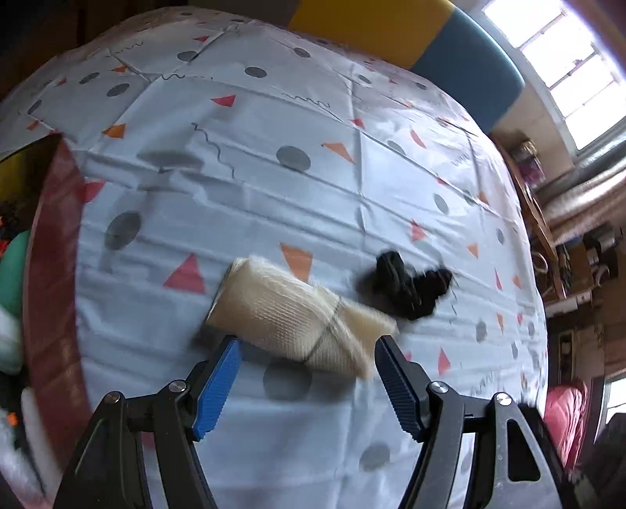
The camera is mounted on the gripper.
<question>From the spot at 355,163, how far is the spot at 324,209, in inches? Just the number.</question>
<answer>3.0</answer>
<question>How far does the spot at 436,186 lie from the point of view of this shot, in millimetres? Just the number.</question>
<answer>278</answer>
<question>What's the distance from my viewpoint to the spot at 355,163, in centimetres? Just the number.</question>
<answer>22.0</answer>
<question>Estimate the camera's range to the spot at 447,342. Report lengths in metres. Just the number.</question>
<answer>0.201</answer>
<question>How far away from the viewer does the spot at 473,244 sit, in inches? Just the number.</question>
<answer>10.8</answer>
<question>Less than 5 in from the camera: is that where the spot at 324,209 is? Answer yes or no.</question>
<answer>No.</answer>
